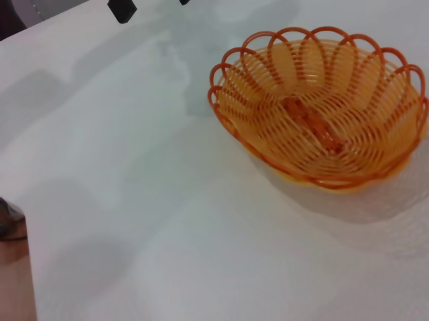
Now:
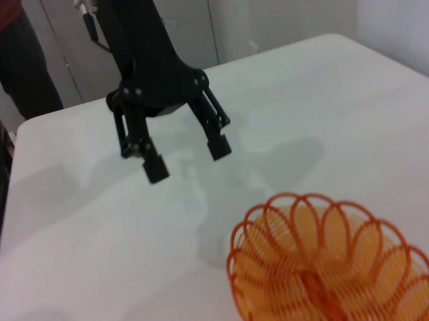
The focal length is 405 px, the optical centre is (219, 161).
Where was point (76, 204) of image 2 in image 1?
[62, 98]
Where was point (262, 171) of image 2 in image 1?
[240, 37]
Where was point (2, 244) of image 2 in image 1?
out of view
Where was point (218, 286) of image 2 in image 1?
[208, 136]
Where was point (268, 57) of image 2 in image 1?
out of view
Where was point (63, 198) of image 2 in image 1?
[48, 96]
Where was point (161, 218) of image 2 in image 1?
[146, 94]
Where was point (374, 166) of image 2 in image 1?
[351, 11]
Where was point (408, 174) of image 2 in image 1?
[384, 12]
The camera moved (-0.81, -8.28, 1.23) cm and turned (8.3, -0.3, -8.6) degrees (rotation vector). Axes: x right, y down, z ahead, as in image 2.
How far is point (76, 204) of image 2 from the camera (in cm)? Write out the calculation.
Same point in image 1: (62, 98)
Lens distortion: small
Without the rotation = (62, 98) rotated by (-8.3, 0.3, 8.6) degrees = (74, 135)
Shift in y = 135 − 204 = -69 px
Pixels from centre = 135 − 161 = -26 px
Depth = (focal length × move down − pixels from centre × move ahead) ÷ shift = (405 × (-8.28) − (-26) × 1.23) ÷ (-69) = (-3353.4 − (-31.98)) ÷ (-69) = -3321.42 ÷ (-69) = 48.1 cm
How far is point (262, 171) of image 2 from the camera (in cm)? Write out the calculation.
Same point in image 1: (240, 37)
Lens distortion: small
Without the rotation = (240, 37) rotated by (-8.3, 0.3, 8.6) degrees = (255, 103)
Shift in y = 103 − 171 = -68 px
Pixels from centre = 103 − 161 = -58 px
Depth = (focal length × move down − pixels from centre × move ahead) ÷ shift = (405 × (-8.28) − (-58) × 1.23) ÷ (-68) = (-3353.4 − (-71.34)) ÷ (-68) = -3282.06 ÷ (-68) = 48.3 cm
